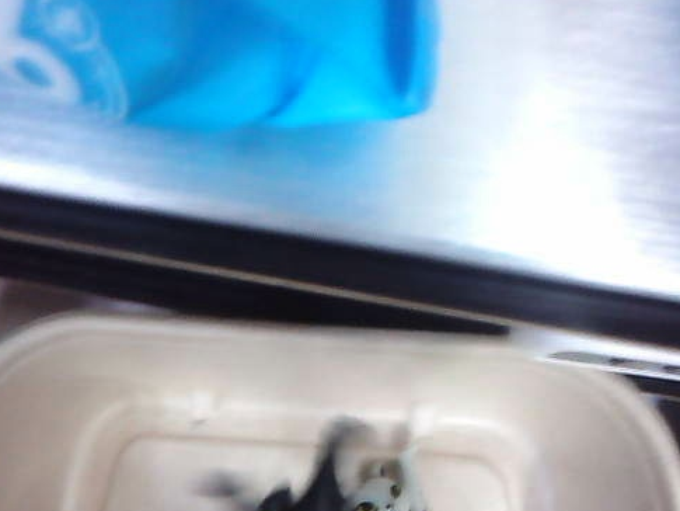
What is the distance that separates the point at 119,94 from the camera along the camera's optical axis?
0.09m

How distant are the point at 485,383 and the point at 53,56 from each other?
142 millimetres

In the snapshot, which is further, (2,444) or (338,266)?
(2,444)

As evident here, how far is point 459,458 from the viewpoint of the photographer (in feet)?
0.67

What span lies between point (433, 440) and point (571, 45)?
135 mm

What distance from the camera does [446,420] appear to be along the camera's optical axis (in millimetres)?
204

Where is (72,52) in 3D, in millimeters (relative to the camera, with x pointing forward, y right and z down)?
(84, -35, -26)

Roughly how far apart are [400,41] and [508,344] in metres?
0.10

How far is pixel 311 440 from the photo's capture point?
20.3cm

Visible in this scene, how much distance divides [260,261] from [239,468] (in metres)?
0.12

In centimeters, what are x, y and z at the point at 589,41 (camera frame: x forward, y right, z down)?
(10.7, 4.1, -3.5)

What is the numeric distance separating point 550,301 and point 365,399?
0.368ft

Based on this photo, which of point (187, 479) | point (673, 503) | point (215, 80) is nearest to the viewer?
point (215, 80)

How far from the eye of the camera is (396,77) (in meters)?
0.08

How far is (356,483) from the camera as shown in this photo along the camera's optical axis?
0.20 meters

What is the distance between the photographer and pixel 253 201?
0.332 ft

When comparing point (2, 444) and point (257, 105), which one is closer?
point (257, 105)

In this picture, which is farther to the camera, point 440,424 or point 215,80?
point 440,424

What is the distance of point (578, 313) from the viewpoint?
0.337 ft

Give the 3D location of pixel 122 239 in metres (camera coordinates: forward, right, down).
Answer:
(0.106, -0.036, -0.003)

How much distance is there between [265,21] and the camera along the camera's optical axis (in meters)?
0.08

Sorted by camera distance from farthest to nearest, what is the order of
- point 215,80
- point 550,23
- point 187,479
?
point 187,479 > point 550,23 > point 215,80
